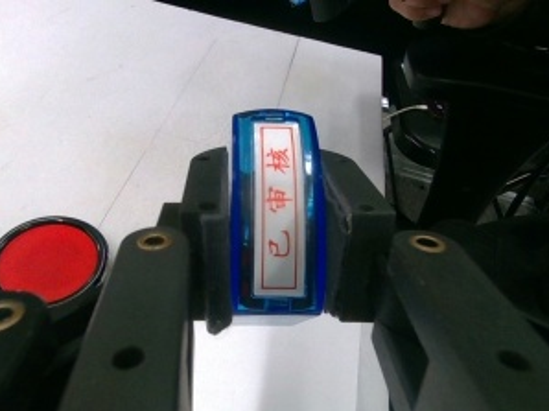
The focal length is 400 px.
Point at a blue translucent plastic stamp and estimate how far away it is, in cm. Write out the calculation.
Pixel: (277, 214)
Endpoints: (278, 111), (278, 314)
Apparent size = 314 − 111 = 203 px
True size ≈ 4.3 cm
Depth = focal length × true size ÷ apparent size = 400 × 4.3 ÷ 203 = 8.5 cm
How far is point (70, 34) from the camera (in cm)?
42.0
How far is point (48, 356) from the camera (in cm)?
6.2
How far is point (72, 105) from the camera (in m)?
0.34
